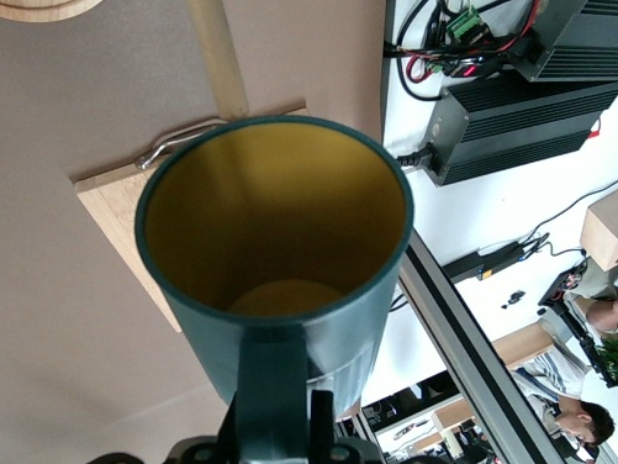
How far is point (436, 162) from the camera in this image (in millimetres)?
620

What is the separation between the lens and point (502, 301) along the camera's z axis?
132.9cm

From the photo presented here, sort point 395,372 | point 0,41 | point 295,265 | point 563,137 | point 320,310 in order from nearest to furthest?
point 320,310, point 295,265, point 0,41, point 563,137, point 395,372

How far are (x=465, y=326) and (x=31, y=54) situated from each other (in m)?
0.456

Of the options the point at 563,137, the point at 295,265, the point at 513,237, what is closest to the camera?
the point at 295,265

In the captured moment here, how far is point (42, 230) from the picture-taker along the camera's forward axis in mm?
486

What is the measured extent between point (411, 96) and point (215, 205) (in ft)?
1.470

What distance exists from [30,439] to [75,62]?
29.33 inches

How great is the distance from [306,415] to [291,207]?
3.44 inches

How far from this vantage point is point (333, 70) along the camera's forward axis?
481 millimetres

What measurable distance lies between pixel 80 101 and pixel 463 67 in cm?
36.3

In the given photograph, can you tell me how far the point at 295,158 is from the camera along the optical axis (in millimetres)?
166

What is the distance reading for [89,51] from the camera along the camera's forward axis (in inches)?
14.72

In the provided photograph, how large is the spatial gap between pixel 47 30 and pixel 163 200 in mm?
281

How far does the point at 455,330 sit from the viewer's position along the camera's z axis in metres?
0.493

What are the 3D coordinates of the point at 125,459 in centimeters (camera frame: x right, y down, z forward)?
(-4.4, 5.5, 11.3)

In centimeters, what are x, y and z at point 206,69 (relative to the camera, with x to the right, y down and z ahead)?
(-9.0, -14.2, 42.5)

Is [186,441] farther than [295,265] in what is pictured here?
No

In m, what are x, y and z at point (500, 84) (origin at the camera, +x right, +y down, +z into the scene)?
(0.229, -0.176, 0.576)

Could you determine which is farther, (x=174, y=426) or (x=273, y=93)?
(x=174, y=426)

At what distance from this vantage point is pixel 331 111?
1.711 feet

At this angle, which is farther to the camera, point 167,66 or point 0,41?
point 167,66

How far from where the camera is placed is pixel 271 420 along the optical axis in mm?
110
